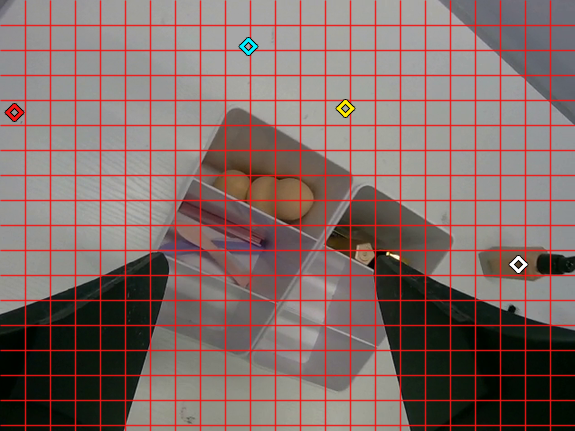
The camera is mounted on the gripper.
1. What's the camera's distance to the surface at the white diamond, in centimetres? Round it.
The surface at the white diamond has a depth from the camera of 40 cm.
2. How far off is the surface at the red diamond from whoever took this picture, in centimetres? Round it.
Judging by eye, the surface at the red diamond is 28 cm from the camera.
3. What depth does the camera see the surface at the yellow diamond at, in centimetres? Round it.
The camera's distance to the surface at the yellow diamond comes out to 39 cm.
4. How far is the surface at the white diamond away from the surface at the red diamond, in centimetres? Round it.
In the real scene, the surface at the white diamond and the surface at the red diamond are separated by 52 cm, point to point.
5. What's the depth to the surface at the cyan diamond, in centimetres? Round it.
The camera is separated from the surface at the cyan diamond by 36 cm.
